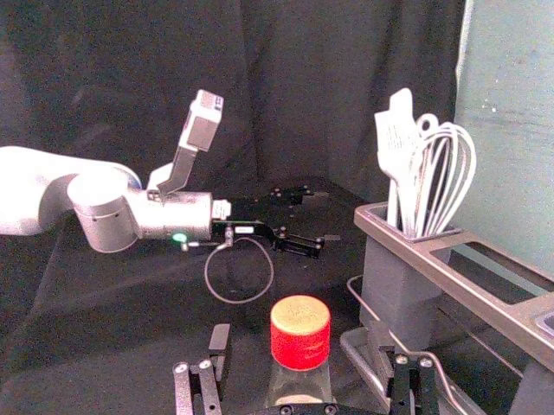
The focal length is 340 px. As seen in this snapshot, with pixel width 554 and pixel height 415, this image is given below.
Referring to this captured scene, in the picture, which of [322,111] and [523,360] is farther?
[322,111]

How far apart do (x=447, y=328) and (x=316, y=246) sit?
181mm

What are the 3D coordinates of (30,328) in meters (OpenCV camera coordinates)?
(-0.297, 0.145, 0.409)

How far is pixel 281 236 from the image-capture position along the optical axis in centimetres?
38.6

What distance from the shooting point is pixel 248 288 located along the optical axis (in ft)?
1.514

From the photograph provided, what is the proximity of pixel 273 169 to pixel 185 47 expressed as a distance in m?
0.343

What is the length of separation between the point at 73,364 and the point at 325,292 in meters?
0.300

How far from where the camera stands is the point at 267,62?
2.505 ft

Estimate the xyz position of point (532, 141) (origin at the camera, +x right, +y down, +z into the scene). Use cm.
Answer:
(51.5, -13.5, 67.9)

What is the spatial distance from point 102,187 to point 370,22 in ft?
2.236

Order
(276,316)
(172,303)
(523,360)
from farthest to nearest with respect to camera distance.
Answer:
(172,303), (523,360), (276,316)

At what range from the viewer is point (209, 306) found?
0.431m

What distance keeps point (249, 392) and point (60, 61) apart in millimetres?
691

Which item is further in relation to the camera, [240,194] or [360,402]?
[240,194]

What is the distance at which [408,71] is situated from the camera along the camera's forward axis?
0.800 metres

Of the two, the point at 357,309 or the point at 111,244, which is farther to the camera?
the point at 357,309

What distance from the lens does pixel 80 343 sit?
38.3cm

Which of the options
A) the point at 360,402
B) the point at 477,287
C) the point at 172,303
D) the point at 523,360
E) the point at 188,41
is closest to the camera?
the point at 477,287

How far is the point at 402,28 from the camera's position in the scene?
0.767m

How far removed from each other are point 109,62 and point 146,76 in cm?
7.2

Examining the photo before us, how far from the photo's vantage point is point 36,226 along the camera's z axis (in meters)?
0.364

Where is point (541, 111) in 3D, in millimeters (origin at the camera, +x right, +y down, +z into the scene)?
(513, -187, 655)

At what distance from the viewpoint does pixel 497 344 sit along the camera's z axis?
36.5cm
